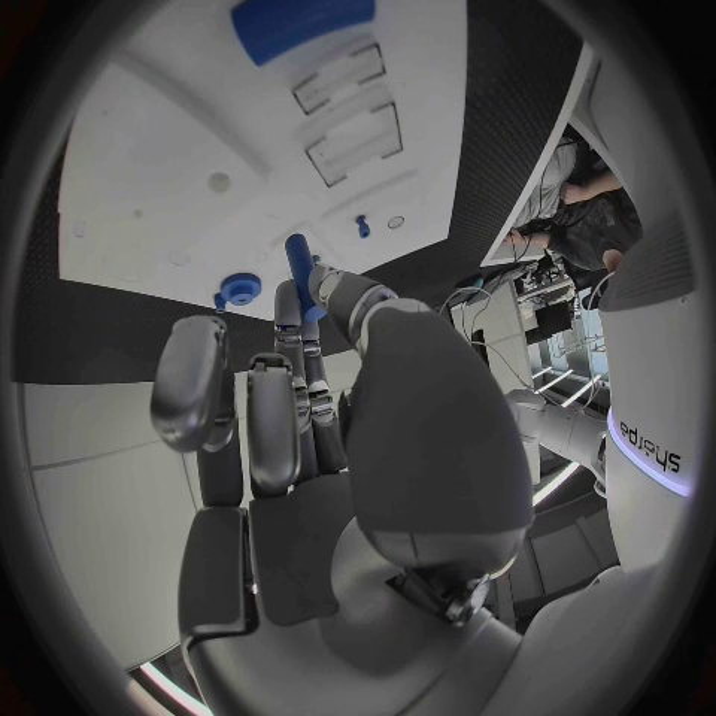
how far is it the surface at 378,233 to the surface at 482,245
Use inches. A rough figure will do. Number only.
Answer: 11
Straight-line distance, the surface at 284,145 to the surface at 251,273 (inches)? A rough figure will do. Number only.
Answer: 7
I'd like to know the distance between the surface at 522,421 and the surface at 448,290. Use inches. A rough figure will do. Number only.
Answer: 17
Would you say the surface at 522,421 lies more than 32 inches from where the camera is? Write 1 for yes and 0 for no.
Answer: 0
